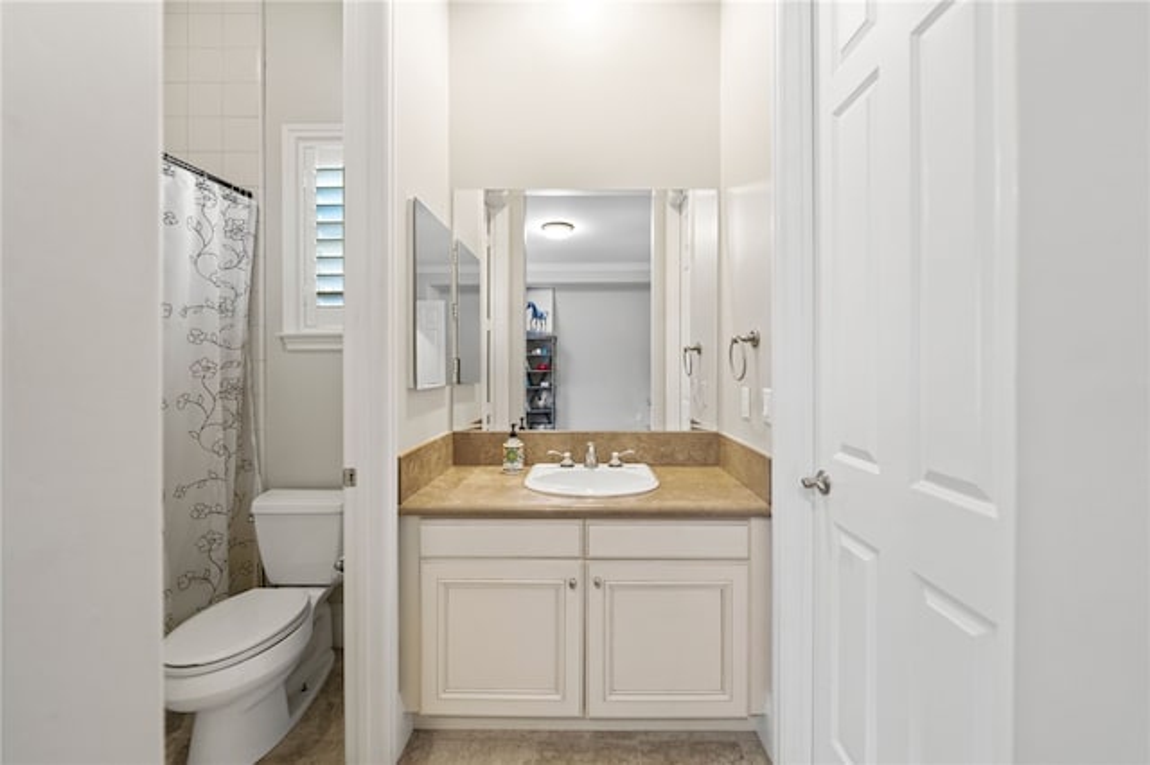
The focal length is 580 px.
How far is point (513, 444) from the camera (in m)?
2.232
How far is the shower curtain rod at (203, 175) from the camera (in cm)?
219.3
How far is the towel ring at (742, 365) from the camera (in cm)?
196.0
